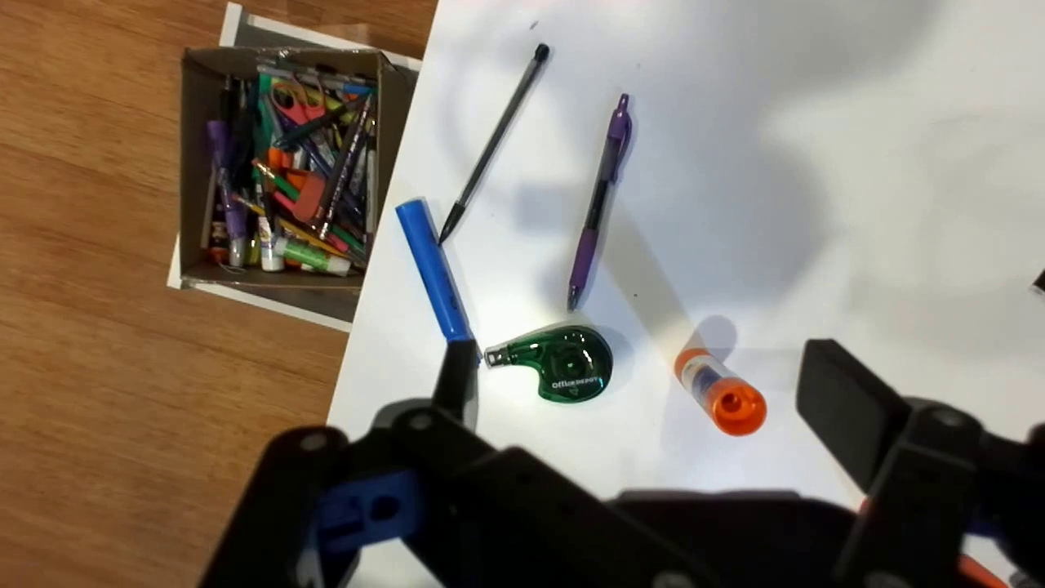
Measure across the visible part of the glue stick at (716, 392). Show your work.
Actual span ~ 2.7 cm
Edges: (702, 407), (736, 374)
Span in pixels = sqrt((736 - 702)**2 + (407 - 374)**2) = 47 px
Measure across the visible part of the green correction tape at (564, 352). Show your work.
Actual span ~ 4.8 cm
Edges: (546, 328), (550, 400)
Span in pixels = sqrt((550 - 546)**2 + (400 - 328)**2) = 72 px
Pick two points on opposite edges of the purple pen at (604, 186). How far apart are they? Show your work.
Actual span ~ 14.6 cm
Edges: (572, 311), (628, 96)
Span in pixels = sqrt((628 - 572)**2 + (311 - 96)**2) = 222 px
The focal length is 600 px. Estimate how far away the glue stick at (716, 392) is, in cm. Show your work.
Depth = focal length * actual span / span in pixels = 600 * 2.7 / 47 = 34.5 cm
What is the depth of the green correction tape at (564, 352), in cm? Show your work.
Depth = focal length * actual span / span in pixels = 600 * 4.8 / 72 = 40.0 cm
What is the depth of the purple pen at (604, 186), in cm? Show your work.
Depth = focal length * actual span / span in pixels = 600 * 14.6 / 222 = 39.5 cm
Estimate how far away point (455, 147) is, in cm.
40.6
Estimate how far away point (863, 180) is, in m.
0.391
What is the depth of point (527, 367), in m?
0.400
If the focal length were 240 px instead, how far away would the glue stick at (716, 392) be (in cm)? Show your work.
Depth = focal length * actual span / span in pixels = 240 * 2.7 / 47 = 13.8 cm
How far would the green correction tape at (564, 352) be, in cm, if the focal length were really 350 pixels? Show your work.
Depth = focal length * actual span / span in pixels = 350 * 4.8 / 72 = 23.3 cm
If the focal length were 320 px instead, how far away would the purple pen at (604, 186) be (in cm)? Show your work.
Depth = focal length * actual span / span in pixels = 320 * 14.6 / 222 = 21.0 cm
